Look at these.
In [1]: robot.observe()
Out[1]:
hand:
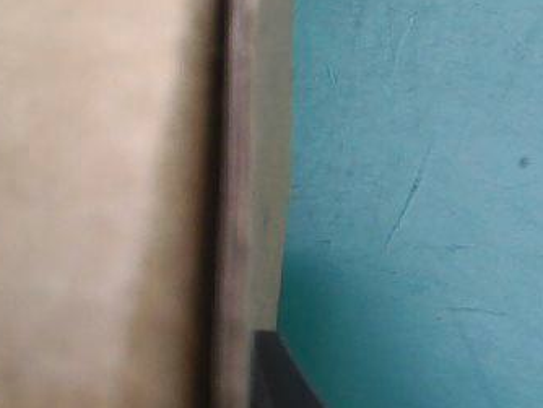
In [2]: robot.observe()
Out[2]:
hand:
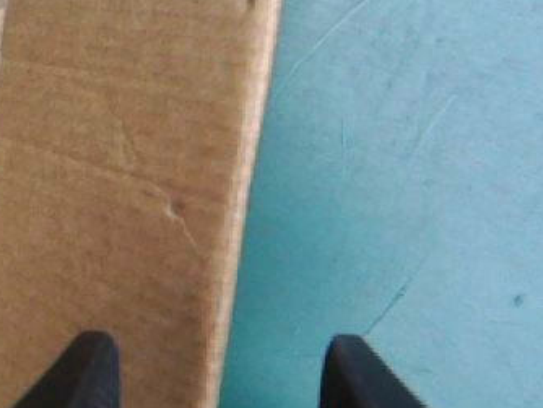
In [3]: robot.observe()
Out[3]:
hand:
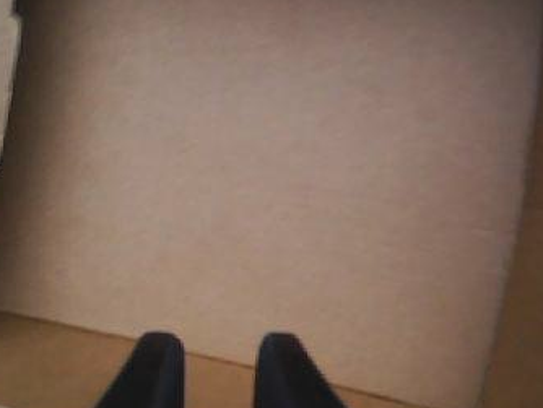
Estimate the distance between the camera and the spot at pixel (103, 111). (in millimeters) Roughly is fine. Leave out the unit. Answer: 291
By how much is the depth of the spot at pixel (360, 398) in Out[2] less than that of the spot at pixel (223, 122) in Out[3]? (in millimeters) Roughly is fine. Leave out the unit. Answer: 186
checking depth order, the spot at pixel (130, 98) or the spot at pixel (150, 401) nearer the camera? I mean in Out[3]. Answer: spot at pixel (150, 401)
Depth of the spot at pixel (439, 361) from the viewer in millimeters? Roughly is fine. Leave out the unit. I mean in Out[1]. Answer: 275
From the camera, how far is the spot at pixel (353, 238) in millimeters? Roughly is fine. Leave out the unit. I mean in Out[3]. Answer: 278
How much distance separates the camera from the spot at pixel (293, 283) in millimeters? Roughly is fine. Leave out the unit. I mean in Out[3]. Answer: 280
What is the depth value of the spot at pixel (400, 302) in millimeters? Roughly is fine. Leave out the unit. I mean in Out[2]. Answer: 267
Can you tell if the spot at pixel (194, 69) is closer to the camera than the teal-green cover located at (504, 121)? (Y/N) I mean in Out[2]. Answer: Y
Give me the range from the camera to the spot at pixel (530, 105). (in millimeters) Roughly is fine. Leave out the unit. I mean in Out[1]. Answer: 290
